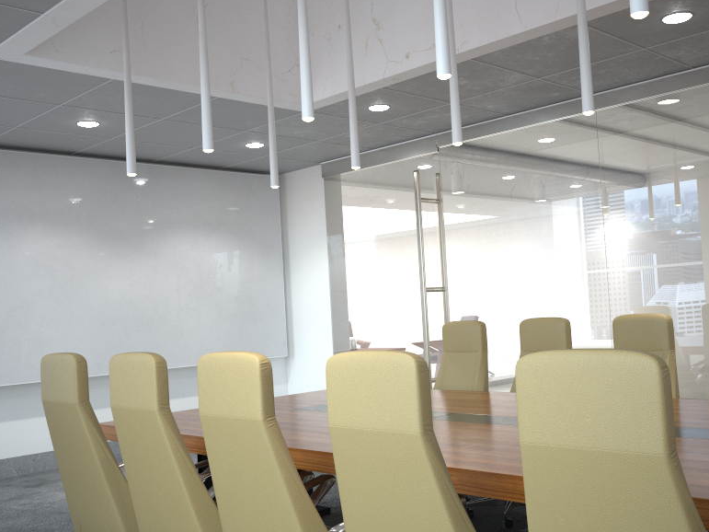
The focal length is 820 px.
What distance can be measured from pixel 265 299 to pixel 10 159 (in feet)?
11.9

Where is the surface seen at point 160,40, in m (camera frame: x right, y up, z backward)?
(-1.57, 1.83, -6.66)

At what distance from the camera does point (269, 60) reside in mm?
7024

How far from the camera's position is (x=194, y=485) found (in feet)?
12.2

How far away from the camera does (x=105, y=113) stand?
7.67m

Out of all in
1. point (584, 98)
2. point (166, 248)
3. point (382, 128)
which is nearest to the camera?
point (584, 98)

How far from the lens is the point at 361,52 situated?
712cm

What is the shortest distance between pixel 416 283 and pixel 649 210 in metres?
2.99

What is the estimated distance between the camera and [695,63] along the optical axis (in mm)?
6971

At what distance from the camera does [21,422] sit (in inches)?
347

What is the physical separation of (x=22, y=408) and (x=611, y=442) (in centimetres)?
805

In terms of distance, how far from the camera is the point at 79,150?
30.2ft

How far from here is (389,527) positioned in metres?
2.75

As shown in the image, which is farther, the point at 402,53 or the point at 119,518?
the point at 402,53

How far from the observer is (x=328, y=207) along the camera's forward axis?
1068 cm

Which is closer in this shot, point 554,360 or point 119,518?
point 554,360

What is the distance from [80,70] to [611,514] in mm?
5457

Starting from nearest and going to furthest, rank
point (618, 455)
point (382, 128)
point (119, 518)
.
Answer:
point (618, 455), point (119, 518), point (382, 128)

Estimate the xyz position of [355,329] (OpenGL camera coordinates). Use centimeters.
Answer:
(1, -80, -1032)

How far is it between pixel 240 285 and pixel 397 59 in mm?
4720

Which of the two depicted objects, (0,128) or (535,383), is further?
(0,128)

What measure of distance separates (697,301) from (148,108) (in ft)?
17.2

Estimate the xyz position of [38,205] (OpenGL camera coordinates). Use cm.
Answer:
(-342, 65, -892)
